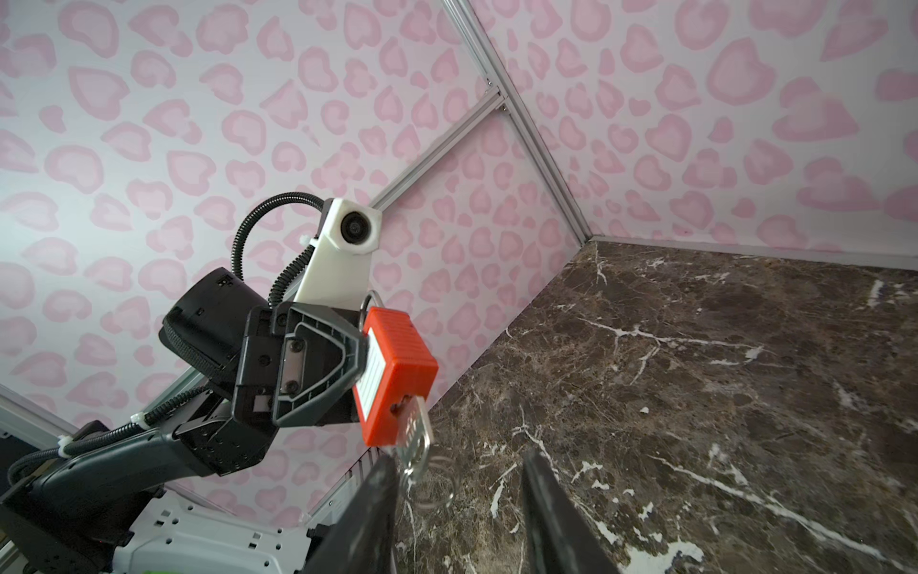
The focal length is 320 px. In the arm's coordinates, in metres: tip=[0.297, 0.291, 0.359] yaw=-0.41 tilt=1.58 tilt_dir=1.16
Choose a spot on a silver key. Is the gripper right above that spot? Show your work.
Silver key: at (415, 436)
Spot straight below the gripper: below the picture
Gap right in the picture ≈ -0.017 m
Gap up in the picture ≈ 0.019 m
Picture right, in the arm's axes = (cos(yaw), sin(yaw)) = (cos(-0.41), sin(-0.41)) = (0.917, -0.399)
Picture up, in the arm's axes = (-sin(yaw), cos(yaw)) = (0.399, 0.917)
Move = gap right * picture right + gap up * picture up = -0.017 * (0.917, -0.399) + 0.019 * (0.399, 0.917) = (-0.008, 0.024) m
Goal = tip + move = (0.297, 0.291) + (-0.008, 0.024) = (0.289, 0.315) m
Distance to move = sqrt((-0.008)^2 + 0.024^2) = 0.025 m
Lined up (within 0.02 m)? 0.025 >= 0.02, so no
